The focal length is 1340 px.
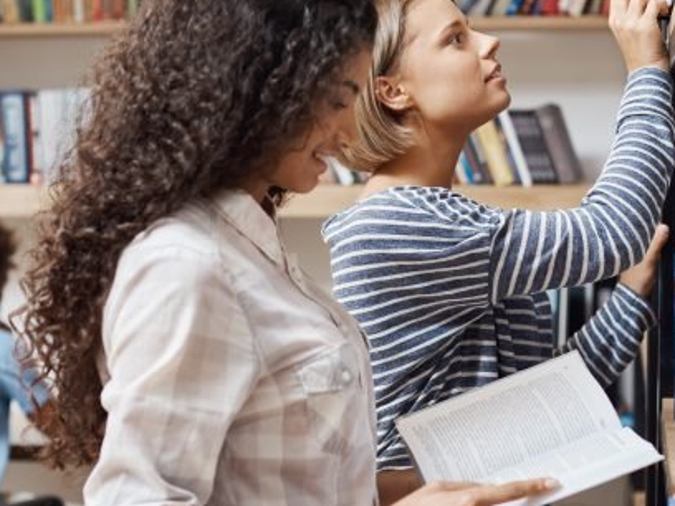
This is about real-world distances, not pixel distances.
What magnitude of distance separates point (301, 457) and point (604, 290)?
243 centimetres

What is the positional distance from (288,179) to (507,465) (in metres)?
0.37

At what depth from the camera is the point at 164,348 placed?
3.62 ft

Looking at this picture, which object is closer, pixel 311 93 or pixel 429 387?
pixel 311 93

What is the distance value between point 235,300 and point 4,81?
299 cm

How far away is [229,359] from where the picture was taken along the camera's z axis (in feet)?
3.73

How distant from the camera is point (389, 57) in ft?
5.51

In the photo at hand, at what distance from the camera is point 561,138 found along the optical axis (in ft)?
11.3

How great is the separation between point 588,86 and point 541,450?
8.14ft

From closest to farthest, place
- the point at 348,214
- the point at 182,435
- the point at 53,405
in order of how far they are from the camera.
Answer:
1. the point at 182,435
2. the point at 53,405
3. the point at 348,214

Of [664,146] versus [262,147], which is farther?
[664,146]

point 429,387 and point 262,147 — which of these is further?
point 429,387

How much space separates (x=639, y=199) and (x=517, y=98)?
2.30 metres

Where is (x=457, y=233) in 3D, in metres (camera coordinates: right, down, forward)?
(0.13, -0.02, 1.49)

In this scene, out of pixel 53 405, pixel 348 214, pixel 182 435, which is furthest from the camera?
pixel 348 214

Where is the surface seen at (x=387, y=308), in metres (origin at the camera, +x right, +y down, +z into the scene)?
(0.06, 0.06, 1.54)

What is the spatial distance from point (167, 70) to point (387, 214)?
41cm

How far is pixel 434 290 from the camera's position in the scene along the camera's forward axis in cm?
152

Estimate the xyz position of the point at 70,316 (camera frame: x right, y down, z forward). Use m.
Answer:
(-0.24, 0.06, 1.21)

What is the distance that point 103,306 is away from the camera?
119cm

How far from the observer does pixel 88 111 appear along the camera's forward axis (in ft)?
4.23

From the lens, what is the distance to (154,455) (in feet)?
3.66

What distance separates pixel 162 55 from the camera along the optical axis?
1.19 metres
